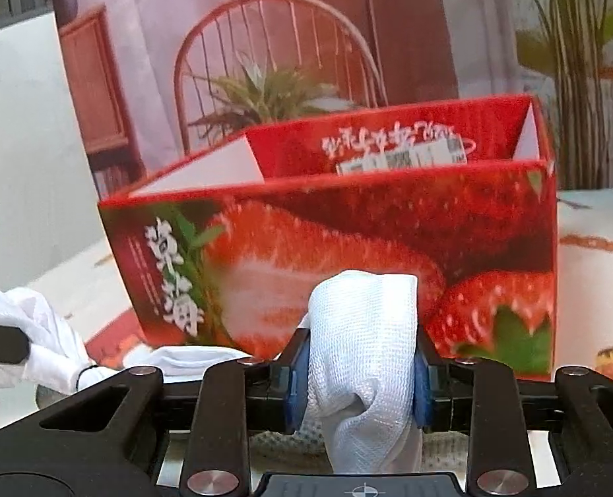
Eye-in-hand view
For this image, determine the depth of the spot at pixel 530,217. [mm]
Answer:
Approx. 219 mm
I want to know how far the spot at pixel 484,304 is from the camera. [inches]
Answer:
Approx. 10 in
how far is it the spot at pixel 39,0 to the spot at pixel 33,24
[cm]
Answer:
Approx. 18 cm
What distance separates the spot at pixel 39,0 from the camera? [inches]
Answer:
Approx. 46 in
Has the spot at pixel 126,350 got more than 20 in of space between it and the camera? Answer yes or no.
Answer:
No
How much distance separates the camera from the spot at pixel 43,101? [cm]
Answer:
Approx. 114 cm
